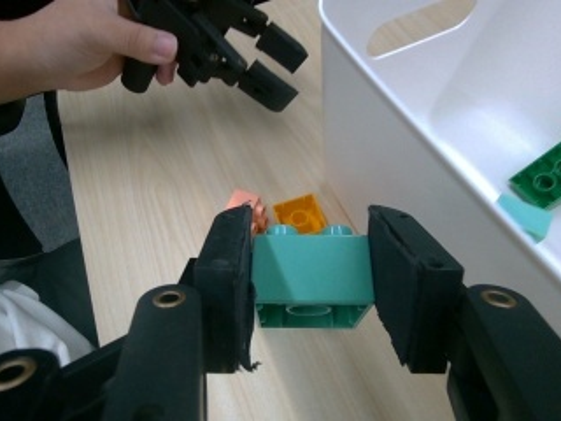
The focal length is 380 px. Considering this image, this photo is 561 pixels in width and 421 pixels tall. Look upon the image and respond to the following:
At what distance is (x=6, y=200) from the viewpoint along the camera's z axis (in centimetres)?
40.5

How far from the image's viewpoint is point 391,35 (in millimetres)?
404

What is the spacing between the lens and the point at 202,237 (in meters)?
0.293

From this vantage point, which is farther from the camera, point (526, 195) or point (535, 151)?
point (535, 151)

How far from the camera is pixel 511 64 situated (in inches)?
11.14

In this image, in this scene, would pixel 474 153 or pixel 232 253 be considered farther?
pixel 474 153

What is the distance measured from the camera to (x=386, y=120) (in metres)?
0.159

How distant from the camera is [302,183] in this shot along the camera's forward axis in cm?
31.2

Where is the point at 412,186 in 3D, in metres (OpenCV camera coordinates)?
(0.057, -0.010, 0.164)

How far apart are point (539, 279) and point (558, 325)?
1.6 cm

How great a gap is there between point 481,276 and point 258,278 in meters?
0.095

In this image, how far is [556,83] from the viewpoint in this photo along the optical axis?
267 mm

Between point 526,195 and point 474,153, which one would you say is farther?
point 474,153

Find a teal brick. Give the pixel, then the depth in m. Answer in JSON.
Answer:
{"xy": [309, 279], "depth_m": 0.096}

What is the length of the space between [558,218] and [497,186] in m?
0.045

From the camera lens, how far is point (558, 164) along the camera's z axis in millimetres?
265

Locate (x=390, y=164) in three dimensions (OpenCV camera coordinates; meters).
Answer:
(0.050, -0.021, 0.175)

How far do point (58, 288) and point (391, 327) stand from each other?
349mm
